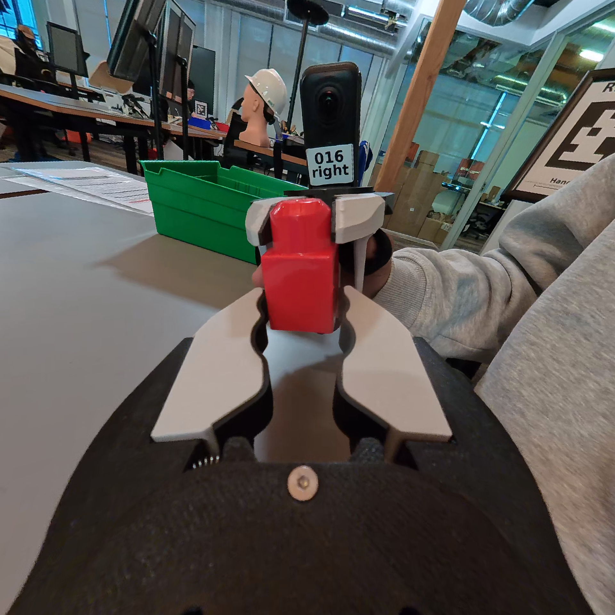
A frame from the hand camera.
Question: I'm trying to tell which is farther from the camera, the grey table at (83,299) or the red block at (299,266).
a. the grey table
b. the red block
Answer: a

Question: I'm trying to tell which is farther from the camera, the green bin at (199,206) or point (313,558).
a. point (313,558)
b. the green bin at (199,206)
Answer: b

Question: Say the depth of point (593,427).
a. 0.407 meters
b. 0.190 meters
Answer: b

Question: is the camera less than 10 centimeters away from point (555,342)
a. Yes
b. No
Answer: b

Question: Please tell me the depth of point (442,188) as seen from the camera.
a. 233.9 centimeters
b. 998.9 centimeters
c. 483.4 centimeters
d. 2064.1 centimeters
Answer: c

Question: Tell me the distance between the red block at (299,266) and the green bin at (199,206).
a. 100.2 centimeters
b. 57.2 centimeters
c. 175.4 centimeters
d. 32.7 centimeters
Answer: d

